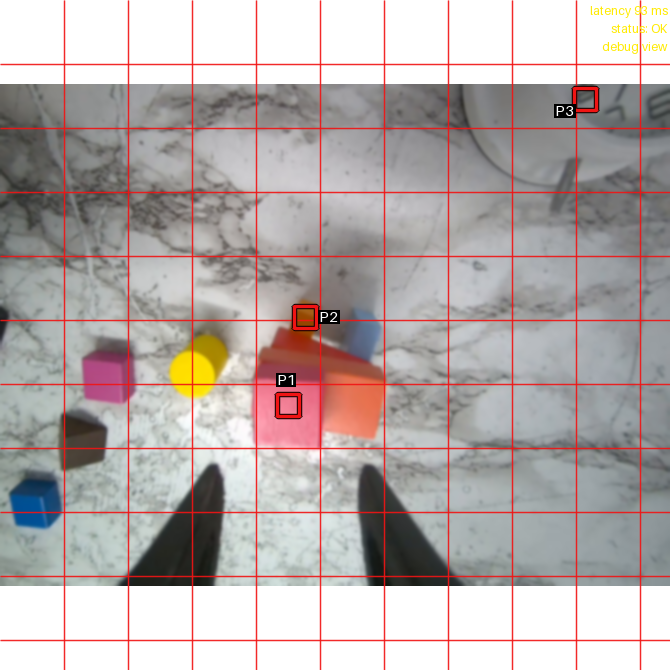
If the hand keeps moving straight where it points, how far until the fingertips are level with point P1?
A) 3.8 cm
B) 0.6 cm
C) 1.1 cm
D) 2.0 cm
A
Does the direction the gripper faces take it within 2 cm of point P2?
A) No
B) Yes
B
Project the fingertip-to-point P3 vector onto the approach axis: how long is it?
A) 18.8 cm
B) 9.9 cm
B
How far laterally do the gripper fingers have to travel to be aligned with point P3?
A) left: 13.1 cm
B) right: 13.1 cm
B
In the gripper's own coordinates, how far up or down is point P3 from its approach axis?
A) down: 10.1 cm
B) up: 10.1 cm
B
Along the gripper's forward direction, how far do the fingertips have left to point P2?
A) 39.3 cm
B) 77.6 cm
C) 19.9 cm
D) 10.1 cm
D
